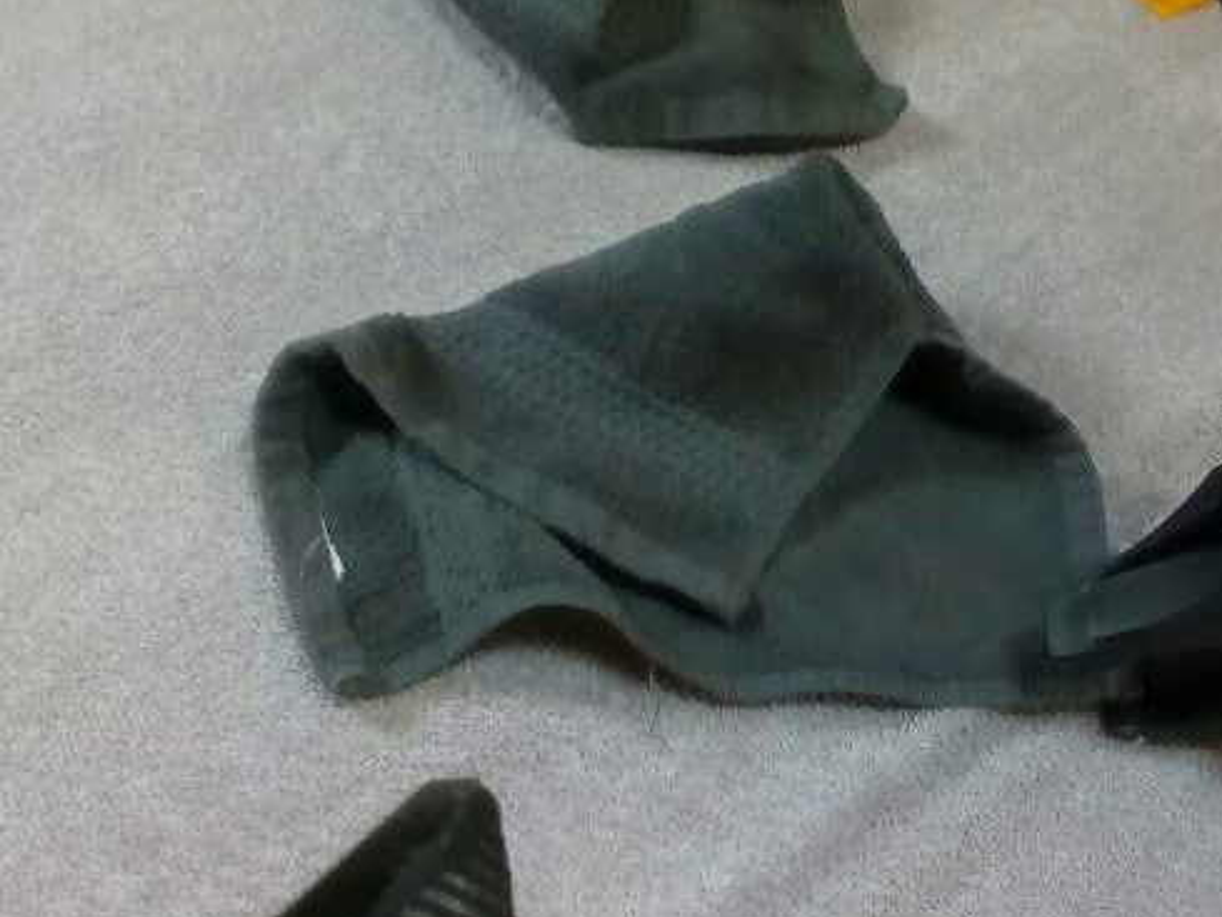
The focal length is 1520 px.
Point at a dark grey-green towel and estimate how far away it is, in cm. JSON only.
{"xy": [718, 436], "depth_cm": 48.2}
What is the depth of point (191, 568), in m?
0.45
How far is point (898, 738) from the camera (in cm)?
45.9
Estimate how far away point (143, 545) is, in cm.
45.2
